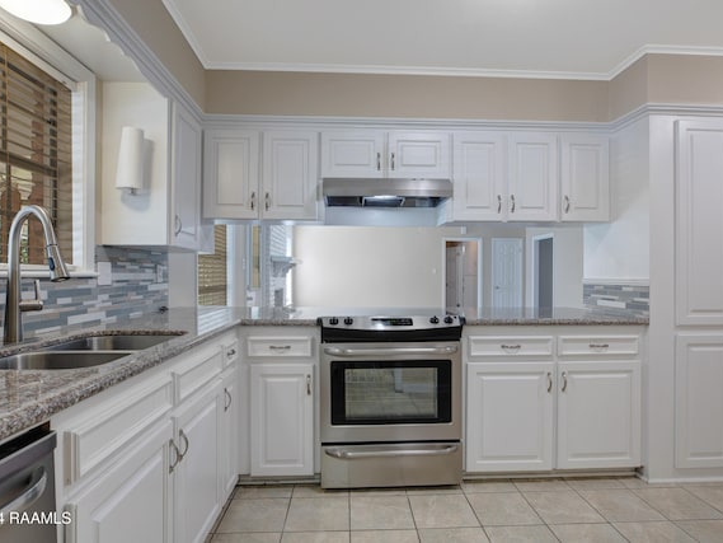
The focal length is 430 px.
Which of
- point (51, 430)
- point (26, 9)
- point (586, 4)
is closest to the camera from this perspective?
point (51, 430)

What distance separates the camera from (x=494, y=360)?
2.41 metres

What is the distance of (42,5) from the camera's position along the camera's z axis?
1455 millimetres

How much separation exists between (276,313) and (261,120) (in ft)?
4.12

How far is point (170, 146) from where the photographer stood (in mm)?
2250

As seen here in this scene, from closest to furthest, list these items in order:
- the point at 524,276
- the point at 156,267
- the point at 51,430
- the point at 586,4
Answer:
the point at 51,430
the point at 586,4
the point at 156,267
the point at 524,276

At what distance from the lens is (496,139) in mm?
2800

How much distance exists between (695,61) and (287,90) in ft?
8.14

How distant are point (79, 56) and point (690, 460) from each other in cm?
382

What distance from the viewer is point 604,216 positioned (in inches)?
110

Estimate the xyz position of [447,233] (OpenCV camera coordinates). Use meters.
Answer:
(1.28, -0.56, 6.28)

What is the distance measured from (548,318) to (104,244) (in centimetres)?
242

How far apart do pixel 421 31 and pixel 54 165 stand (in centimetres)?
198

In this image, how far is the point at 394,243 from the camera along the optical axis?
6.32 metres

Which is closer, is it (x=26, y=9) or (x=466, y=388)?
(x=26, y=9)

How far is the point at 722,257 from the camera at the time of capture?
243cm

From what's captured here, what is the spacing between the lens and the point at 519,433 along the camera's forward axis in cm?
241

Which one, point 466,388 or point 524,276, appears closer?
point 466,388

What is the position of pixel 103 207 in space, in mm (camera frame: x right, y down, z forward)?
(-1296, -320, 2149)

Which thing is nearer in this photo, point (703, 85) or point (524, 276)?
point (703, 85)

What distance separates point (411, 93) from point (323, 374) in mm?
1877

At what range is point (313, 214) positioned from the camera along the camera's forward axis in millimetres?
2758

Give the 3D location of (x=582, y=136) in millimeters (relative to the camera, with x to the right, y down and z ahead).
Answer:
(1467, -893, 2809)
